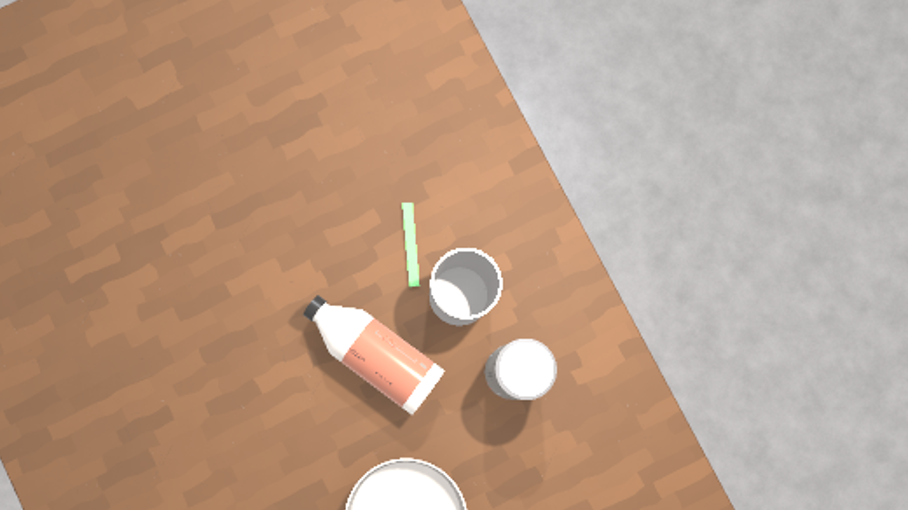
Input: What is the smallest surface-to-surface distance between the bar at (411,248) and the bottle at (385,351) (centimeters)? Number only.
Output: 6.2
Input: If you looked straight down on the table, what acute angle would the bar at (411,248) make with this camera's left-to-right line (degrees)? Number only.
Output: 85
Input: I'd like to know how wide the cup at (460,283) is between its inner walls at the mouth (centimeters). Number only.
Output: 7.2
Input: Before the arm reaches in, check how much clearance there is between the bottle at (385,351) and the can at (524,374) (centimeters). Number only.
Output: 5.0
